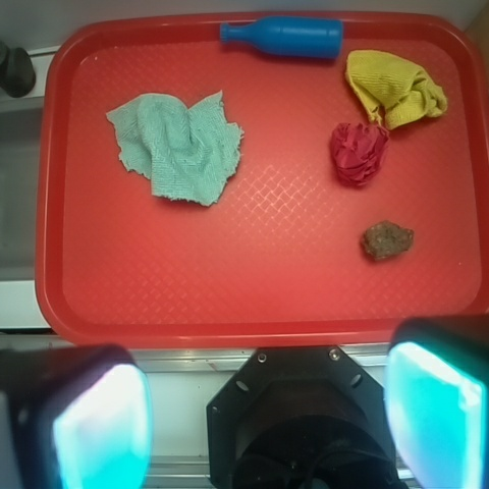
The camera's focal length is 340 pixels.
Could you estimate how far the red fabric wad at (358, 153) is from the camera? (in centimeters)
28.3

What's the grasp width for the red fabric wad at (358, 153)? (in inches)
1.9

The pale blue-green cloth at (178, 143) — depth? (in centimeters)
29.9

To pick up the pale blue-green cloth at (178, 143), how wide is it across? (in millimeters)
114

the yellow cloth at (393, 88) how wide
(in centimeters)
5.8

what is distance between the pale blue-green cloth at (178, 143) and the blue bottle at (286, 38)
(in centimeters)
14.0

